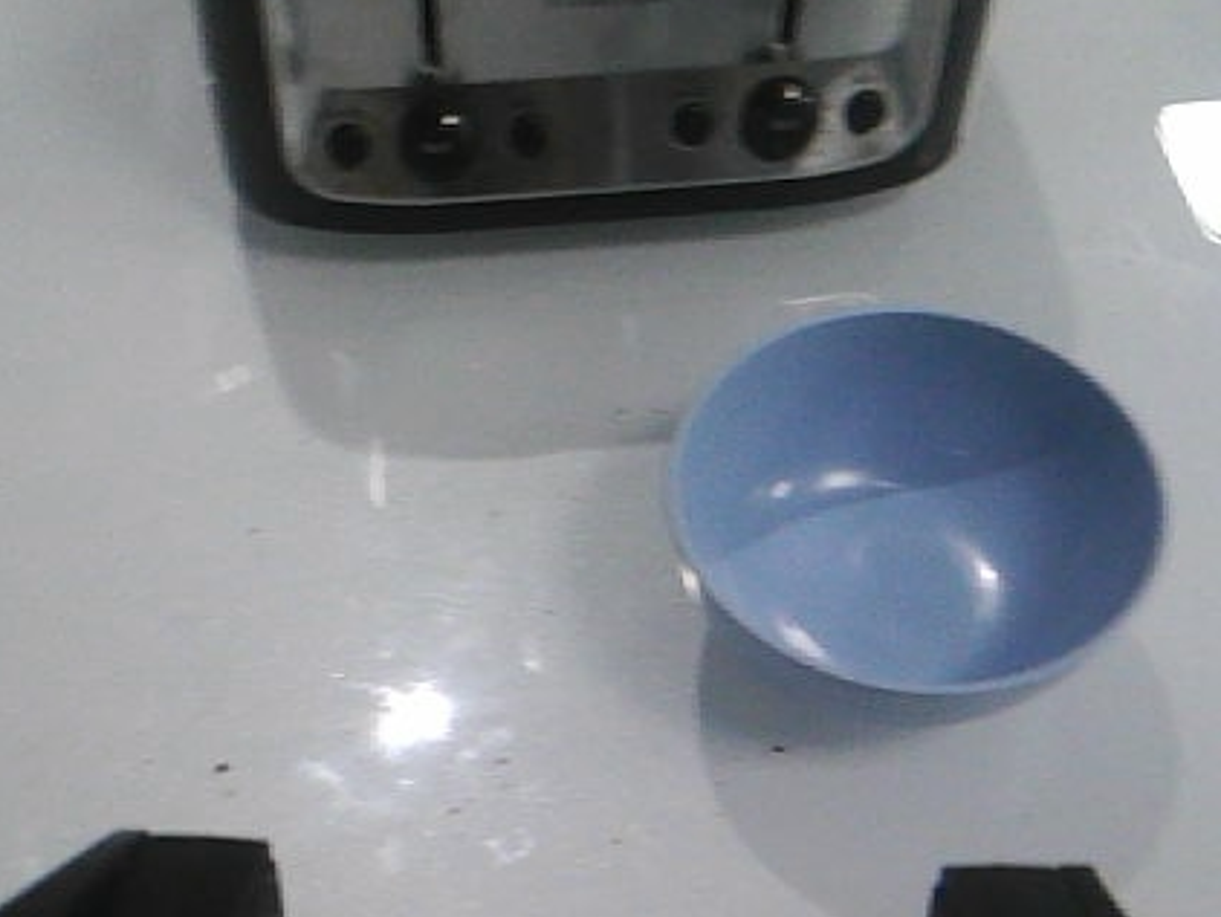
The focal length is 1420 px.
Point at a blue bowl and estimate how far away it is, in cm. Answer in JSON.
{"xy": [921, 504], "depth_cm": 43.9}
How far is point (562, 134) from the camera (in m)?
0.478
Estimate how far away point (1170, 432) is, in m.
0.468
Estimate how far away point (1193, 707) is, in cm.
40.9
